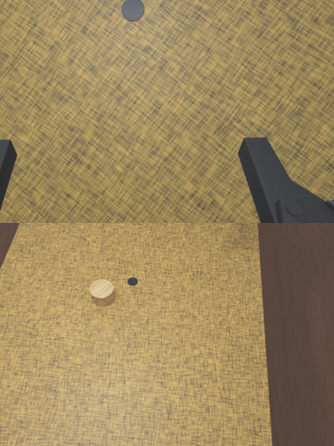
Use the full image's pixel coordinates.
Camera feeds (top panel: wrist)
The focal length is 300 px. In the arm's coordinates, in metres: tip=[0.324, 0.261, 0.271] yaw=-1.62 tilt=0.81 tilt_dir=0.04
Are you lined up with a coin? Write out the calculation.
Coin: at (132, 9)
Where the gripper would land if it went straight down: (145, 125)
Error right in the picture ≈ -0.013 m
Error up in the picture ≈ 0.128 m
Picture right, in the arm's axes = (cos(yaw), sin(yaw)) = (cos(-1.62), sin(-1.62)) = (-0.049, -0.999)
Picture up, in the arm's axes = (-sin(yaw), cos(yaw)) = (0.999, -0.049)
Move = error right * picture right + error up * picture up = -0.013 * (-0.049, -0.999) + 0.128 * (0.999, -0.049) = (0.129, 0.007) m
Target = tip + move = (0.324, 0.261) + (0.129, 0.007) = (0.453, 0.268) m
Distance to move = sqrt(0.129^2 + 0.007^2) = 0.129 m
Lined up (within 0.02 m)? 0.129 >= 0.02, so no
